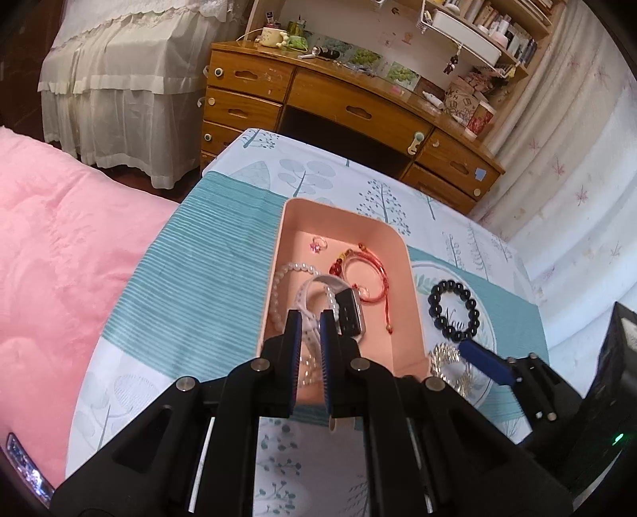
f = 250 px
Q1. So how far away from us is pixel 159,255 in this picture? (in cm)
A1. 19.8 cm

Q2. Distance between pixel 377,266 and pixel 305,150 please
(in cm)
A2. 22.8 cm

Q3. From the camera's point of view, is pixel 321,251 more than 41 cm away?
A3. no

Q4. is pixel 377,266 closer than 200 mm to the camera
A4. no

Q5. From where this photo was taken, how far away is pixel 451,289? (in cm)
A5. 28.2 cm

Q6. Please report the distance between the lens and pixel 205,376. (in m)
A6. 0.154 m

